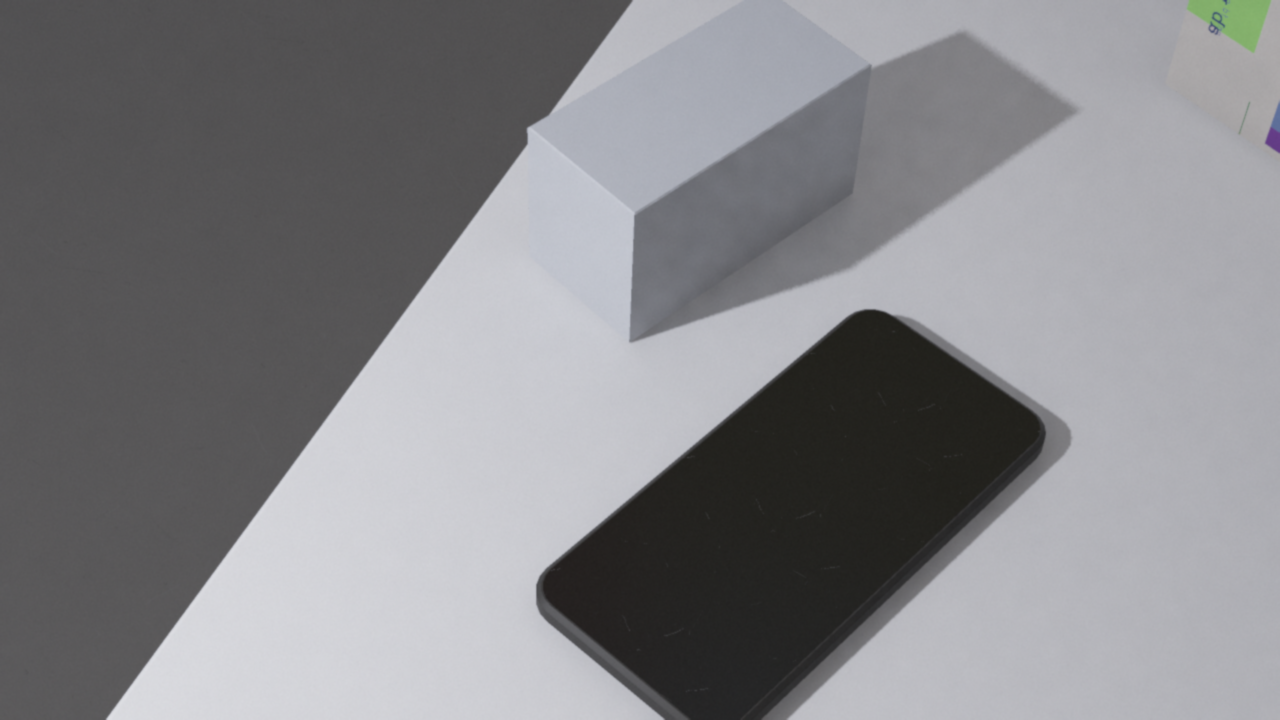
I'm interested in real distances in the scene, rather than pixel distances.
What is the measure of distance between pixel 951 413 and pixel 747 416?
6.2cm

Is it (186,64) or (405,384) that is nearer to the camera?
(405,384)

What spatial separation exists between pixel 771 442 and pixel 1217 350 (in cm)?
15.2

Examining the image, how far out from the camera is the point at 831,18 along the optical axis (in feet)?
2.60

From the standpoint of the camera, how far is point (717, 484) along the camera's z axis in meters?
0.64

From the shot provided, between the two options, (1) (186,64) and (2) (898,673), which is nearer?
(2) (898,673)

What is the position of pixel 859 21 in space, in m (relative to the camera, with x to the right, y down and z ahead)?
(0.079, -0.122, 0.790)

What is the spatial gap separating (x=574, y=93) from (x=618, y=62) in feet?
0.07

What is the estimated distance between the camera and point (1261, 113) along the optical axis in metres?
0.74

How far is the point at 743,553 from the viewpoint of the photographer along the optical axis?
24.75 inches

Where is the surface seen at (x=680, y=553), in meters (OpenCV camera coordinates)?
(0.012, 0.055, 0.628)

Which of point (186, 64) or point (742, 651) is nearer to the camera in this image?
point (742, 651)

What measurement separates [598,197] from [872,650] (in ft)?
0.51

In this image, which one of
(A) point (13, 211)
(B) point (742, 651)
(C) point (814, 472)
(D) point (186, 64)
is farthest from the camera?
(D) point (186, 64)

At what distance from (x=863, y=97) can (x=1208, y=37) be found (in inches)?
5.24

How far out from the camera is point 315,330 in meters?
1.67

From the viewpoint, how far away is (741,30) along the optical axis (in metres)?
0.70

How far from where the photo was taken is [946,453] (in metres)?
0.65

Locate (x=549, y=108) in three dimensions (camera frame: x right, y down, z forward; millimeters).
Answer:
(-76, -210, 1832)

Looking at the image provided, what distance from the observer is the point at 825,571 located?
2.052ft

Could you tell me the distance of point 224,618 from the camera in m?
0.62

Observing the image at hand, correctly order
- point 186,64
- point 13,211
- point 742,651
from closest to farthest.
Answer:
point 742,651
point 13,211
point 186,64

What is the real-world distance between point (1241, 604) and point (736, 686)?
152mm
